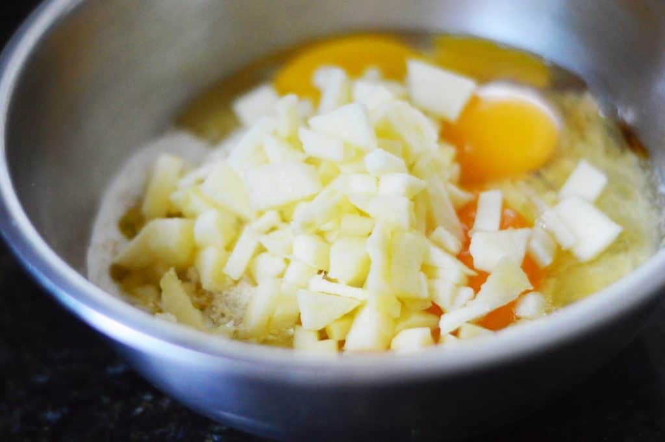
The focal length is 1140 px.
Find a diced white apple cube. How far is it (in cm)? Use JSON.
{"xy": [280, 184], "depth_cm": 31.2}
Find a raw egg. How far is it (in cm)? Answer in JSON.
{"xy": [344, 60], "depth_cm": 38.8}
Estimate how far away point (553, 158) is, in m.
0.353
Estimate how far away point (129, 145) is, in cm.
36.6
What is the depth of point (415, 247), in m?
0.294
